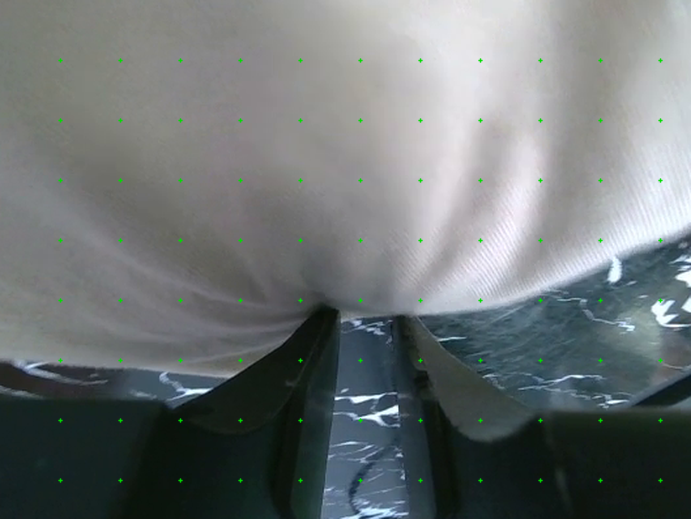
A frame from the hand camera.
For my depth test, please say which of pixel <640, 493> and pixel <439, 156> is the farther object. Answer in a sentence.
Comparing pixel <439, 156> and pixel <640, 493>, the more distant object is pixel <439, 156>.

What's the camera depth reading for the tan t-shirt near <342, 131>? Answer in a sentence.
From where the picture was taken, the tan t-shirt near <342, 131> is about 10.9 cm away.

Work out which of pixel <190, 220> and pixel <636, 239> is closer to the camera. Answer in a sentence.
In the depth comparison of pixel <190, 220> and pixel <636, 239>, the closer one is pixel <190, 220>.

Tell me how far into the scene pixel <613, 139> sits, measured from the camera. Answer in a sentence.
The estimated depth of pixel <613, 139> from the camera is 12.0 cm.

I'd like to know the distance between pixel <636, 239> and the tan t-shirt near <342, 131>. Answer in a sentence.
Measured in 3D, the distance from pixel <636, 239> to the tan t-shirt near <342, 131> is 9.7 cm.

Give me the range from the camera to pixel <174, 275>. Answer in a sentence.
From where the picture was taken, pixel <174, 275> is about 12.8 cm away.

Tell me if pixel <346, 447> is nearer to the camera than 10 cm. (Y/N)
N

